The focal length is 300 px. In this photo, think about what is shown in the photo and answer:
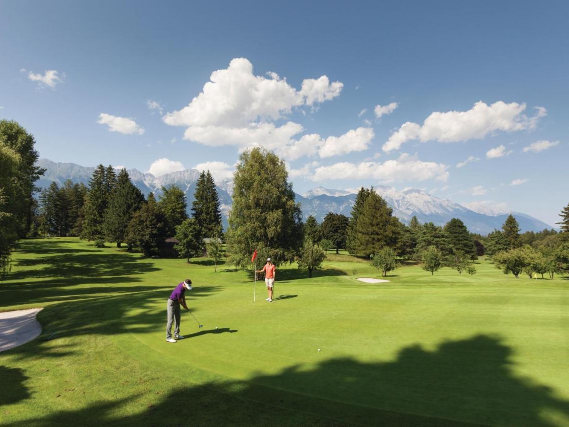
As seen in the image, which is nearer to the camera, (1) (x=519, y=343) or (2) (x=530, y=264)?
(1) (x=519, y=343)

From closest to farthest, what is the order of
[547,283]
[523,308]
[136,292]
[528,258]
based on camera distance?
[523,308] < [547,283] < [136,292] < [528,258]

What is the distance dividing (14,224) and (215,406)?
1634 inches

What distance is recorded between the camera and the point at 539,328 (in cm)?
1044

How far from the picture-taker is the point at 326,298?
56.8 feet

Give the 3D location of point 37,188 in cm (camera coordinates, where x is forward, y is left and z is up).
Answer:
(5498, 4460, 449)

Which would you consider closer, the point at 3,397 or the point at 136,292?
the point at 3,397

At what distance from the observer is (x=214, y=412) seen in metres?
6.37

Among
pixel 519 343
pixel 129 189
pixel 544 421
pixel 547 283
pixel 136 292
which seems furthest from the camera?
pixel 129 189

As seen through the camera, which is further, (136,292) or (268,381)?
(136,292)

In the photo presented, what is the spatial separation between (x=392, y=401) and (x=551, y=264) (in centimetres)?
4810

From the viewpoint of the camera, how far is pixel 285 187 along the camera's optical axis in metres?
42.5

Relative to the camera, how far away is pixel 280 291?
21.1 meters

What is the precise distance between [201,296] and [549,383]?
17.5m

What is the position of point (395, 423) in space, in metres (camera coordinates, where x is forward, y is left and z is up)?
(5.62, -2.08, -3.96)

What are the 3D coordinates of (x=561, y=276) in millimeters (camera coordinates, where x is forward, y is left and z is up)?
(53570, -50075, -11345)

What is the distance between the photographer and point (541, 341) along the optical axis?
9.23 meters

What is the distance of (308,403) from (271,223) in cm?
3307

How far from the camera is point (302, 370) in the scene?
319 inches

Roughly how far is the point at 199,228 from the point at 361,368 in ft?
192

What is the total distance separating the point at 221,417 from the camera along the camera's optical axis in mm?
6160

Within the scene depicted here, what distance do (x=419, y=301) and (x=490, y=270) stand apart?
189 feet

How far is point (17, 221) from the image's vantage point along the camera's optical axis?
120ft
